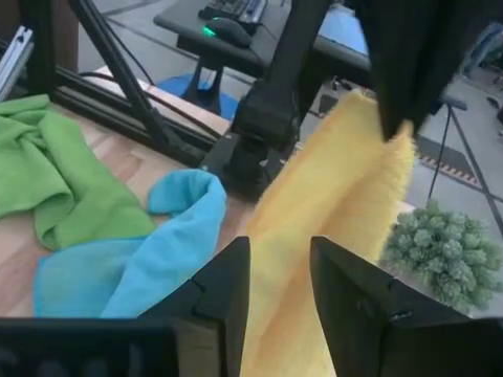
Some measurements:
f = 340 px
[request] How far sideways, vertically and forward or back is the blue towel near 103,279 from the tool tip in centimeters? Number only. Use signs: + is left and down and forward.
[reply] [+16.3, +15.6, +20.4]
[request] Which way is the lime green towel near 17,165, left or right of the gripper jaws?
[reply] left
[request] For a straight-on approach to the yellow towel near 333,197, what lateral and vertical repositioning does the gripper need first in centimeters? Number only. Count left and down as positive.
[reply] [-2.7, +0.0]
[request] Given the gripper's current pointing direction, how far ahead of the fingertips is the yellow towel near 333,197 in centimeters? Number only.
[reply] 4.3
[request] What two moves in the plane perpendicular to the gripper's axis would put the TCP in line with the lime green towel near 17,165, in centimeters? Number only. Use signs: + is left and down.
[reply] [+30.8, +6.8]
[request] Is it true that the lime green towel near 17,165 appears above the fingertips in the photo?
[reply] yes
